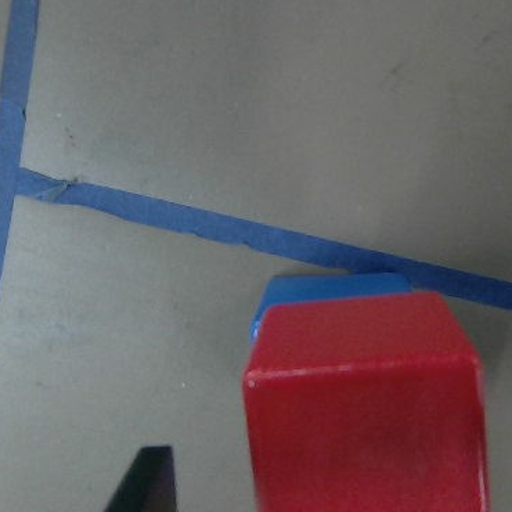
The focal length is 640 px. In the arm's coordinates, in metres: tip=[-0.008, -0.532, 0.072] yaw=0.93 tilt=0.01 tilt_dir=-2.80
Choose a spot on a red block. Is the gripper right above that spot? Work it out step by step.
Red block: at (364, 433)
Where the gripper would land: (365, 455)
Gap right in the image: about -0.001 m
Gap up in the image: about 0.018 m
Image right, in the arm's axes = (cos(yaw), sin(yaw)) = (cos(0.93), sin(0.93)) = (0.598, 0.802)
Image up, in the arm's axes = (-sin(yaw), cos(yaw)) = (-0.802, 0.598)
Move = gap right * image right + gap up * image up = -0.001 * (0.598, 0.802) + 0.018 * (-0.802, 0.598) = (-0.015, 0.010) m
Target = tip + move = (-0.008, -0.532) + (-0.015, 0.010) = (-0.023, -0.522) m
Length of the move = sqrt((-0.015)^2 + 0.010^2) = 0.018 m
Lined up (within 0.02 m)? 0.018 < 0.02, so yes
